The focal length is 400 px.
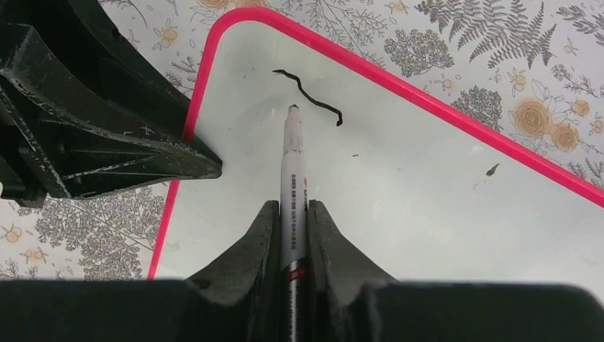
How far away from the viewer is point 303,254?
4.58 inches

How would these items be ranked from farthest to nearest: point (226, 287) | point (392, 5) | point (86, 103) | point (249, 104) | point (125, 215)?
point (392, 5), point (125, 215), point (249, 104), point (86, 103), point (226, 287)

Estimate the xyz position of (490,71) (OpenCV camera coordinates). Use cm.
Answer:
(20.1, -10.7, 42.0)

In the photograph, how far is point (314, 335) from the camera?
0.096 m

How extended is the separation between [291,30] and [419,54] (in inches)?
11.15

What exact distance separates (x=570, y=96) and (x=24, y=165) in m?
0.491

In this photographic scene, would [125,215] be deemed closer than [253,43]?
No

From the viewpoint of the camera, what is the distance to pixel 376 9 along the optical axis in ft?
1.362

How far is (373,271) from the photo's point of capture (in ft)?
0.273

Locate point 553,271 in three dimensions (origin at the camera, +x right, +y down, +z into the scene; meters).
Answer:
(0.129, 0.052, 0.205)

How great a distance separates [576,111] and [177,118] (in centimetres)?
41.9

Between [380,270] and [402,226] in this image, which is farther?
[402,226]

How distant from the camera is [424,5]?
0.420 meters

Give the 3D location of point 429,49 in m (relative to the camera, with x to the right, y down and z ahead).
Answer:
(0.134, -0.129, 0.417)

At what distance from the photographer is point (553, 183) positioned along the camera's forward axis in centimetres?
17.6

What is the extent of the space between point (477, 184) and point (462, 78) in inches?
10.53

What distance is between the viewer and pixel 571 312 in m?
0.033

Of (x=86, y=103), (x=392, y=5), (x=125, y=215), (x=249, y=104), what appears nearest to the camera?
(x=86, y=103)

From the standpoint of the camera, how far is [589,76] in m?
0.429

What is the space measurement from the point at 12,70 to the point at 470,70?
40.7cm

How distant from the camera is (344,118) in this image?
0.187 meters

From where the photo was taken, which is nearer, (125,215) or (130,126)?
(130,126)

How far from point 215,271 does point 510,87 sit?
430mm
